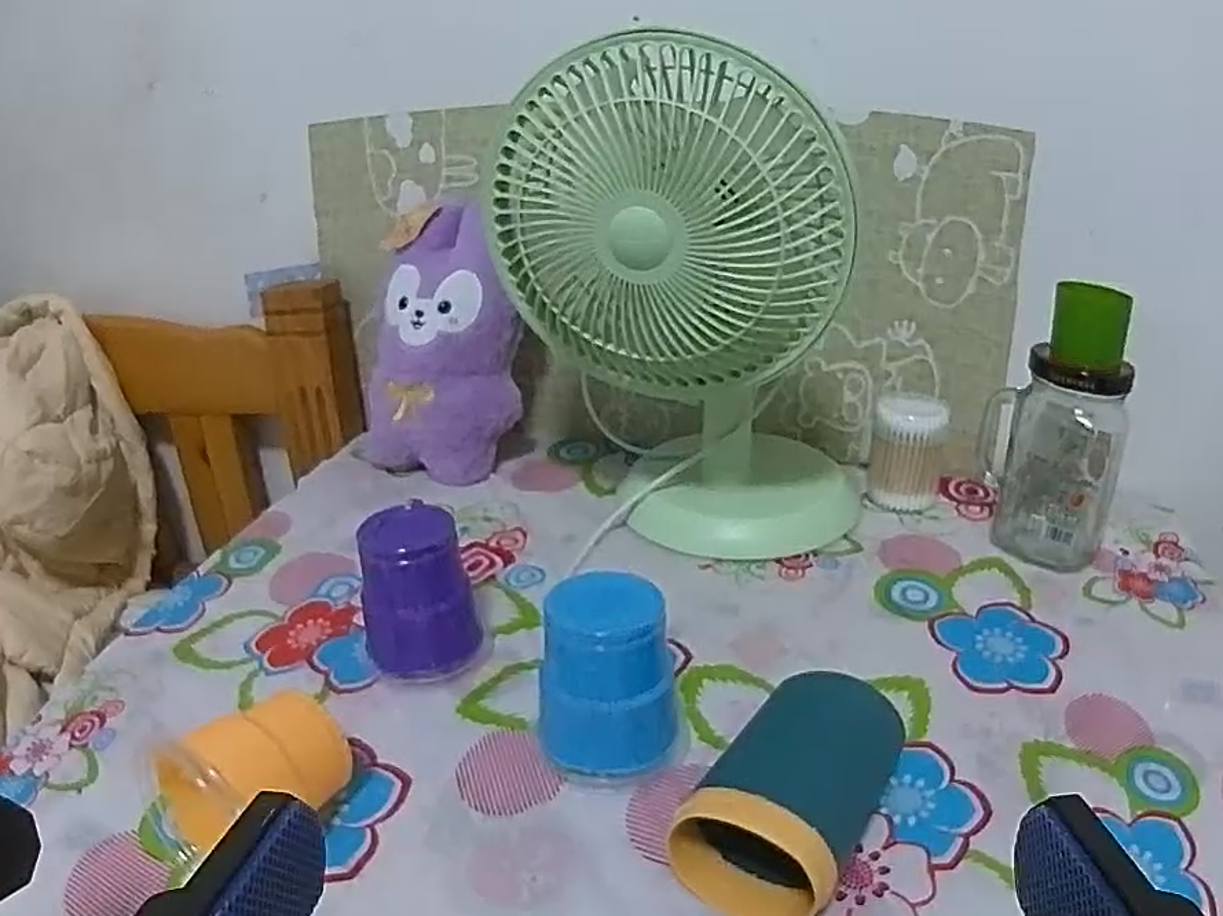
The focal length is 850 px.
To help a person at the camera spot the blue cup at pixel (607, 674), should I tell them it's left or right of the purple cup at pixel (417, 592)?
right
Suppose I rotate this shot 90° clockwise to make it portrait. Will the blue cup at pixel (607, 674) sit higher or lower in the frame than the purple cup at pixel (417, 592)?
lower
